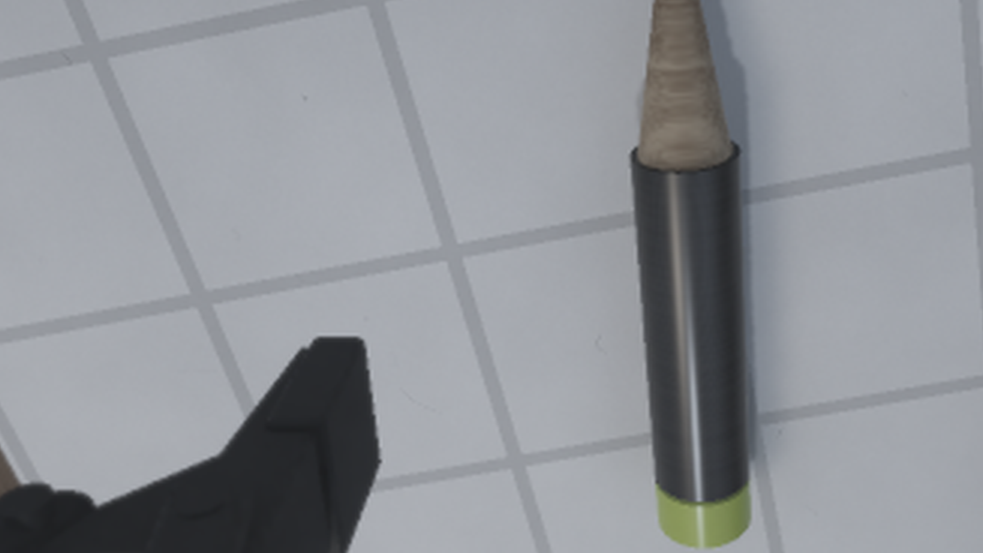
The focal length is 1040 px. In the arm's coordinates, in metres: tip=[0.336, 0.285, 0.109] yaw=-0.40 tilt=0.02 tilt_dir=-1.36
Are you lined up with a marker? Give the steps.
Marker: pixel (689, 265)
Going straight down, the gripper lands at: (699, 208)
Gap right in the image ~ -0.002 m
Gap up in the image ~ -0.011 m
Image right, in the arm's axes = (cos(yaw), sin(yaw)) = (cos(-0.40), sin(-0.40)) = (0.921, -0.389)
Image up, in the arm's axes = (-sin(yaw), cos(yaw)) = (0.389, 0.921)
Move = gap right * image right + gap up * image up = -0.002 * (0.921, -0.389) + (-0.011) * (0.389, 0.921) = (-0.006, -0.009) m
Goal = tip + move = (0.336, 0.285) + (-0.006, -0.009) = (0.330, 0.276) m
Distance to move = sqrt((-0.006)**2 + (-0.009)**2) = 0.011 m
Lined up (within 0.02 m)? 0.011 < 0.02, so yes
